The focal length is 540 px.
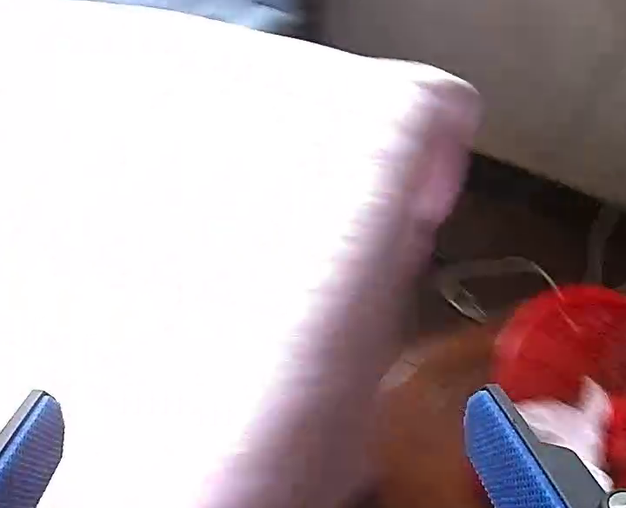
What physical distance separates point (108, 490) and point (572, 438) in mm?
444

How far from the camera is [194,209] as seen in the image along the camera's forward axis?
213mm

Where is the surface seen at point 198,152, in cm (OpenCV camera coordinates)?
(-5.0, -4.5, 23.1)

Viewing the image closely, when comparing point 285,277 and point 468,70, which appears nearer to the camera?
point 285,277

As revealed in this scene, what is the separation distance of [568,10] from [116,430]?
1.01 m

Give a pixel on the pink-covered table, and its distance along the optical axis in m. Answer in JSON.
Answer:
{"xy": [91, 212], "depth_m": 0.213}

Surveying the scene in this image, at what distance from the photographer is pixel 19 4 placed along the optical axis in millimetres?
325

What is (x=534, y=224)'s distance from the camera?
1.22 m

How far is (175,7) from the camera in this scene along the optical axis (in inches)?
32.97

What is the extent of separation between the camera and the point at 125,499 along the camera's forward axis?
0.471 ft

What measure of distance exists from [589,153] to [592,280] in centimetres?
29.3

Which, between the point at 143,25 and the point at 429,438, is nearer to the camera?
the point at 143,25

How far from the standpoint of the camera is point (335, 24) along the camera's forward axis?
1.07 metres

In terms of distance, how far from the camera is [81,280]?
0.19 m

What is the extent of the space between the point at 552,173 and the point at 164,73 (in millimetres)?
1078

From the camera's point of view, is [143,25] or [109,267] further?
[143,25]

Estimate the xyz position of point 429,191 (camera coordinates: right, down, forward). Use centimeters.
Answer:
(6.3, -3.4, 28.4)

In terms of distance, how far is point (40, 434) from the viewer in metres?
0.10
